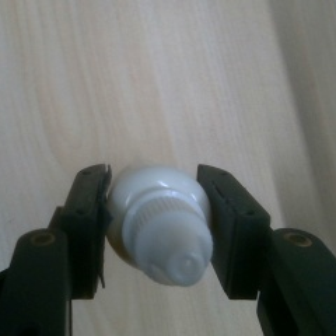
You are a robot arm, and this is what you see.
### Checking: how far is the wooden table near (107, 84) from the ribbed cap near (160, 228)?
Roughly 3.9 inches.

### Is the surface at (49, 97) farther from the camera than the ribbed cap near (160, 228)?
yes

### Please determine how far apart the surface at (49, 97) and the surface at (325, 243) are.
roughly 6.5 inches

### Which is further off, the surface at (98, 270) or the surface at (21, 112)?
I'd go with the surface at (21, 112).

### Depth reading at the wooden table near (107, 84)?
Close to 5.9 inches.

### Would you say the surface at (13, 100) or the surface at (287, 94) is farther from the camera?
I'd go with the surface at (287, 94).

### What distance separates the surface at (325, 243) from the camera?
It's roughly 7.0 inches from the lens.

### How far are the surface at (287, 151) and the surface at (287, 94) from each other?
Around 1.2 inches, point to point.

